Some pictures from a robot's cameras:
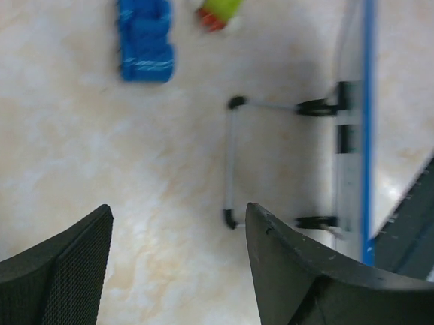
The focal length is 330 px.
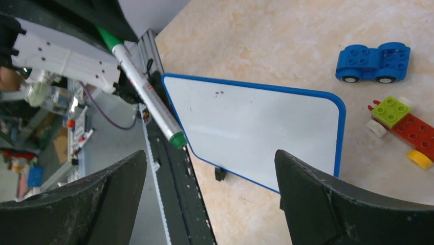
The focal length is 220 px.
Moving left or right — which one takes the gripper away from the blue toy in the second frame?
Left.
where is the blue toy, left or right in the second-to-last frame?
Left.
